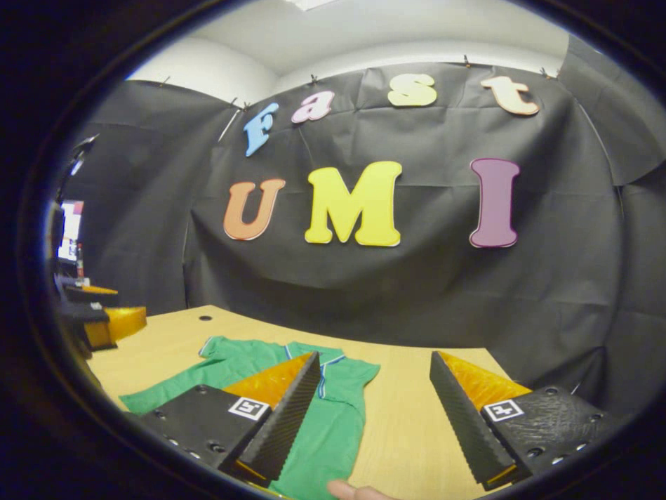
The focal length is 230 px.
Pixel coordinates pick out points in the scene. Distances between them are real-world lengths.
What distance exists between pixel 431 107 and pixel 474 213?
19.55 inches

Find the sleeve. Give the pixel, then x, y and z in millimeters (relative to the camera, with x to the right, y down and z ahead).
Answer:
(348, 374), at (22, 342, 465)

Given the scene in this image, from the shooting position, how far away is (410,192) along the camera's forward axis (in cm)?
63.6

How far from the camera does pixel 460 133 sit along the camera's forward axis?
1.817 feet

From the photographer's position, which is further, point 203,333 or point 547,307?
point 203,333

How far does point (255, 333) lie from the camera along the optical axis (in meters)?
0.708

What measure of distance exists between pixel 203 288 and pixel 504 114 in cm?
156.0

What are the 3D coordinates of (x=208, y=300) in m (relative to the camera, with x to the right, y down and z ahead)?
(-0.662, 0.283, 1.005)

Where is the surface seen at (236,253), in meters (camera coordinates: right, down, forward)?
(-0.430, 0.013, 0.926)

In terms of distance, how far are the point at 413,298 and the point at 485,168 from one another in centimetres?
51.1

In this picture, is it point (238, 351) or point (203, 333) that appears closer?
point (238, 351)

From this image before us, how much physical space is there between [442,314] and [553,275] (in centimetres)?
38.7

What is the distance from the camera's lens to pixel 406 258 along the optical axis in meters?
0.644

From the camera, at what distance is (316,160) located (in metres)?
0.822

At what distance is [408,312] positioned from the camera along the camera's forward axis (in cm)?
66.0

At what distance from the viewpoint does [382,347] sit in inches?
25.12

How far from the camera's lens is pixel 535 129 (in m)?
0.399
